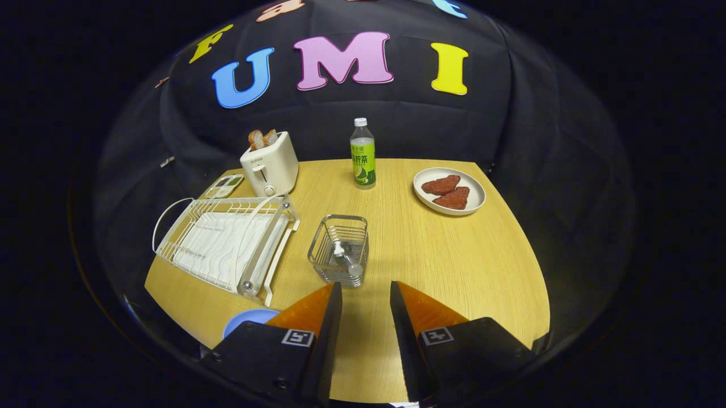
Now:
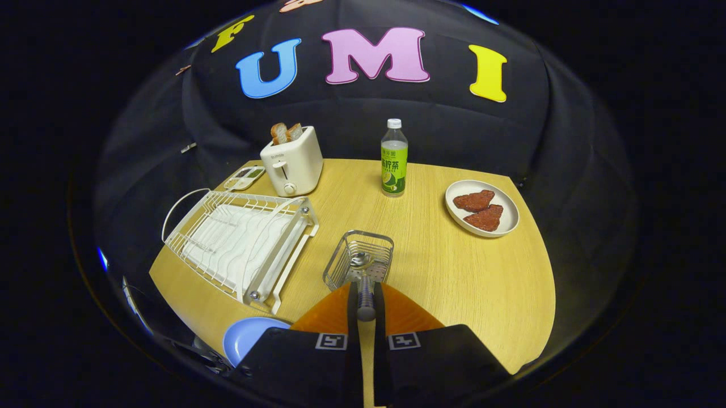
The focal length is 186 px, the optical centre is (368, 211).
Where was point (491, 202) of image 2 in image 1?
[458, 184]
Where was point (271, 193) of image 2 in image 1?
[253, 196]
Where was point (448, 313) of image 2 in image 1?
[431, 287]
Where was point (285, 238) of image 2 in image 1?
[269, 234]
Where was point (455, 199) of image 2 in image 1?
[423, 185]
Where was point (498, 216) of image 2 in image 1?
[465, 196]
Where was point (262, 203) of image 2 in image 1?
[245, 205]
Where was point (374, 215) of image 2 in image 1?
[350, 206]
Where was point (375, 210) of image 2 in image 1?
[350, 202]
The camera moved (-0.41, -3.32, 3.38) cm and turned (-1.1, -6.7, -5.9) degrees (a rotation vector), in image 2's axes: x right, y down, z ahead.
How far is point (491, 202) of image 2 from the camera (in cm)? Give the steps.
In image 1: (458, 184)
Lens distortion: too large to triangulate
Estimated depth: about 40.0 cm
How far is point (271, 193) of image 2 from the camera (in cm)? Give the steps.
In image 1: (253, 196)
Lens distortion: too large to triangulate
Estimated depth: about 50.2 cm
